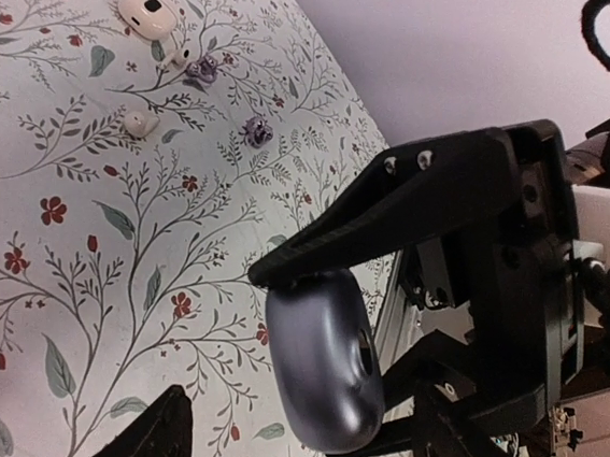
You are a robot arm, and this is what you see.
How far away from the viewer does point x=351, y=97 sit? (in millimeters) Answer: Around 576 mm.
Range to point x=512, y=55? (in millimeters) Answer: Around 514 mm.
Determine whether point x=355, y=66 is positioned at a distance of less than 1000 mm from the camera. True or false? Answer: True.
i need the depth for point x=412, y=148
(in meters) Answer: Around 0.123 m.
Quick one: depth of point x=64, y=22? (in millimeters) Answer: Around 194 mm.
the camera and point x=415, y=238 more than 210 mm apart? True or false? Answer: False.
